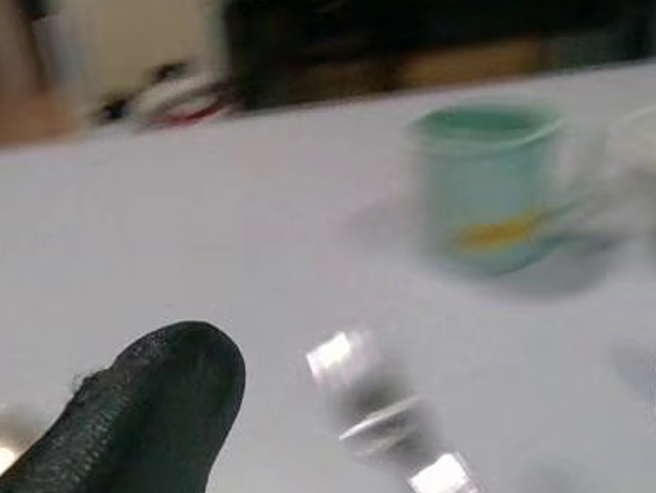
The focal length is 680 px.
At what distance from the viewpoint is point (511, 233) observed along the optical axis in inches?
14.07

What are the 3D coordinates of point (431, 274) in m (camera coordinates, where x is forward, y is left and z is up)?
(0.374, -0.058, -0.017)

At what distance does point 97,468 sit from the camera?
0.065 metres

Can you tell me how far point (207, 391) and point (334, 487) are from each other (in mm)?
175

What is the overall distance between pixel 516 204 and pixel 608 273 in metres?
0.064

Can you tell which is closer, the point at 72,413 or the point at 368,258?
the point at 72,413

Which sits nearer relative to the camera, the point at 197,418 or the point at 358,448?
the point at 197,418

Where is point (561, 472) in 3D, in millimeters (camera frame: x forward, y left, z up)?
(237, -86, -83)

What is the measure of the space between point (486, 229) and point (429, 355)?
0.084 meters

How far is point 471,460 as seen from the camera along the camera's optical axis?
0.248m

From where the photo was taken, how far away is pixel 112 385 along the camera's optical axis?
0.252 feet

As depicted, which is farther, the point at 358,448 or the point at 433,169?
the point at 433,169

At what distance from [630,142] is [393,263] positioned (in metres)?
0.155

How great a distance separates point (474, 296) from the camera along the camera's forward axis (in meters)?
0.350

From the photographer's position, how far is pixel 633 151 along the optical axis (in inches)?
14.39

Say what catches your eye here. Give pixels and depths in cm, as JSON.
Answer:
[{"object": "fork", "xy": [409, 457], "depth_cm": 25.3}]

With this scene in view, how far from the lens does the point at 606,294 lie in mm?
338

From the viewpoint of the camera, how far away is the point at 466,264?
0.367 meters
